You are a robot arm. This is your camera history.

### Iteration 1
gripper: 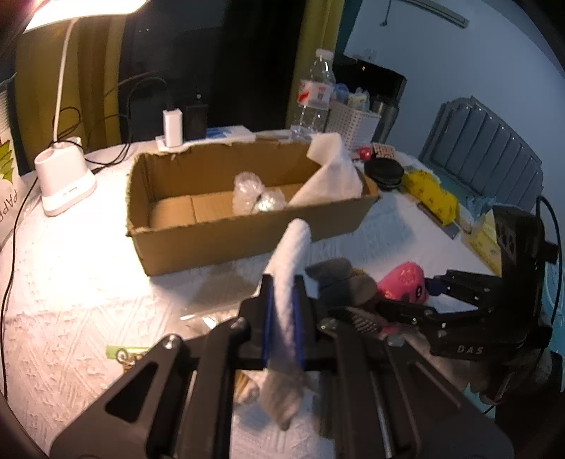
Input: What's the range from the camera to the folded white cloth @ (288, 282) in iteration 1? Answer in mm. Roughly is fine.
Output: Estimated at 104 mm.
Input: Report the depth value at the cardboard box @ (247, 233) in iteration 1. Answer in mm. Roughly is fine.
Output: About 177 mm.

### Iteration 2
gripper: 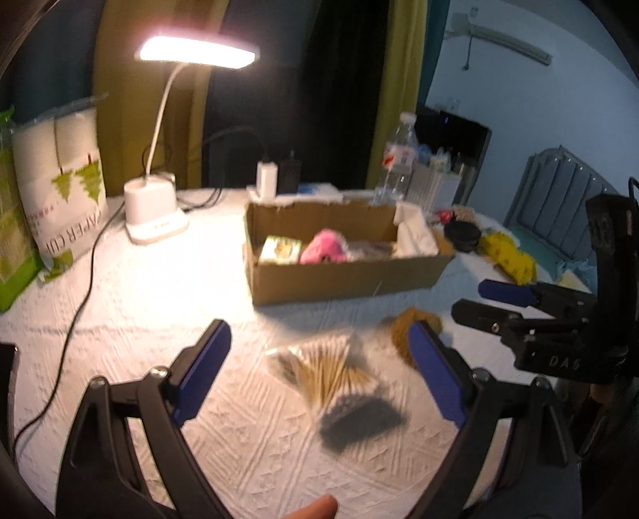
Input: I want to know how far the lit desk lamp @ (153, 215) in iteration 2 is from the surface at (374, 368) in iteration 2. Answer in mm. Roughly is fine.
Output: I'd say 373 mm.

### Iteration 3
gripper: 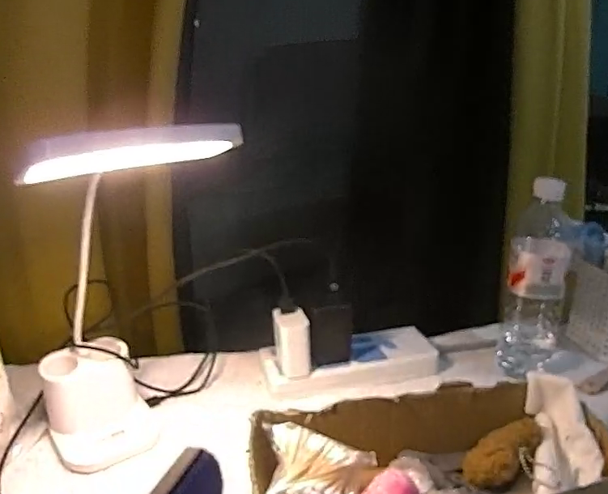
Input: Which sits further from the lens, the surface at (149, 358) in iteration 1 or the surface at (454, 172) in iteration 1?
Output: The surface at (454, 172) in iteration 1 is further.
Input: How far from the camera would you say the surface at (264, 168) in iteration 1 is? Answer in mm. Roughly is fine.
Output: 287 mm or so.
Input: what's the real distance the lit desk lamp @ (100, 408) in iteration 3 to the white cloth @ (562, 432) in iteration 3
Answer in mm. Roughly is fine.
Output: Best guess: 404 mm.
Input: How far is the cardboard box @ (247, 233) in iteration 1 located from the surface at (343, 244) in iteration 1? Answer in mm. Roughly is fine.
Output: Somewhere around 132 mm.
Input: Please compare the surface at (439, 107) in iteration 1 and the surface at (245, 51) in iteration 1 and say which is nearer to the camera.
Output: That would be the surface at (245, 51) in iteration 1.
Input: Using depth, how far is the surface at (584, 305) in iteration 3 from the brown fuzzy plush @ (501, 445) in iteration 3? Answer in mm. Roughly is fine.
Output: I'd say 323 mm.
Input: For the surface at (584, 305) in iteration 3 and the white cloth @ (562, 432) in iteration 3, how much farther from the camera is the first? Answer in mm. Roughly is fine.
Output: Close to 219 mm.
